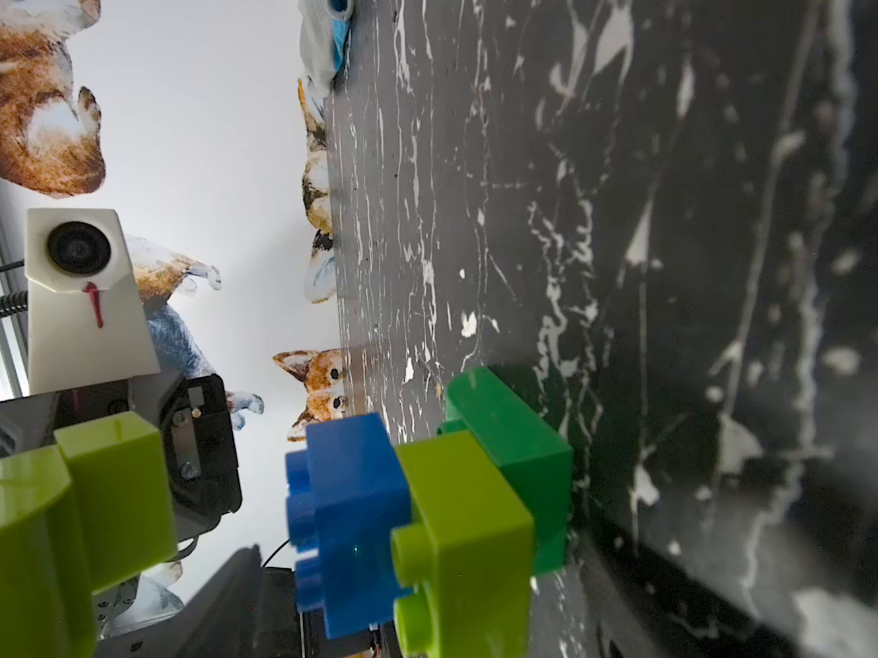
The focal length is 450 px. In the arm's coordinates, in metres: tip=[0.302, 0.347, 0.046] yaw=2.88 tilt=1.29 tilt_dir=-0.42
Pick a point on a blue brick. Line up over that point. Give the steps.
Blue brick: at (345, 479)
Going straight down, the gripper lands at: (425, 569)
Error right in the image ≈ -0.008 m
Error up in the image ≈ 0.019 m
Image right, in the arm's axes = (cos(yaw), sin(yaw)) = (cos(2.88), sin(2.88)) = (-0.966, 0.259)
Image up, in the arm's axes = (-sin(yaw), cos(yaw)) = (-0.259, -0.966)
Move = error right · image right + error up · image up = -0.008 · (-0.966, 0.259) + 0.019 · (-0.259, -0.966) = (0.003, -0.020) m
Target = tip + move = (0.302, 0.347) + (0.003, -0.020) = (0.305, 0.327) m
Length of the move = √(0.003² + (-0.020)²) = 0.02022 m
Lined up already (within 0.02 m)? 0.02022 ≥ 0.02, so no
